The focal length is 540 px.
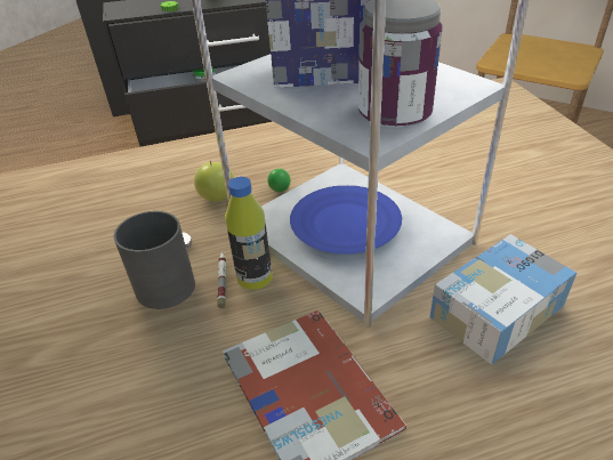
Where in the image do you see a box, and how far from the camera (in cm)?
(500, 297), 69.2 cm

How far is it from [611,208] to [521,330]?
15.17 inches

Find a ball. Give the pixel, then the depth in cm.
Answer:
(279, 179), 98.9 cm

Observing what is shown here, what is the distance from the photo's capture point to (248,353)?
712 mm

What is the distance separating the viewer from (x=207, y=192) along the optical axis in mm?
966

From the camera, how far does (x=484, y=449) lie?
0.598 meters

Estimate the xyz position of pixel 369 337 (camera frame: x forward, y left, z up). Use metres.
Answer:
(0.737, -0.087, -0.148)

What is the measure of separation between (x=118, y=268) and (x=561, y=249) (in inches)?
27.85

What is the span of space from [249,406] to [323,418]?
9.6 centimetres

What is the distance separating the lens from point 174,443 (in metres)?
0.628

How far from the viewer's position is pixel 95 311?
80.4 centimetres

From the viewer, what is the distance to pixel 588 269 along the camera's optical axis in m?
0.817

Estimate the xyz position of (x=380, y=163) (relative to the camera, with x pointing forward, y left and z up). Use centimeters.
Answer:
(60.0, -8.2, 7.2)

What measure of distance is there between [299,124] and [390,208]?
0.304 meters

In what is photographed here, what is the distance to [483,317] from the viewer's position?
0.666 metres

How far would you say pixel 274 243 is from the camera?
87.6 centimetres

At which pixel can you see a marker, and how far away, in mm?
(222, 281), 823 mm
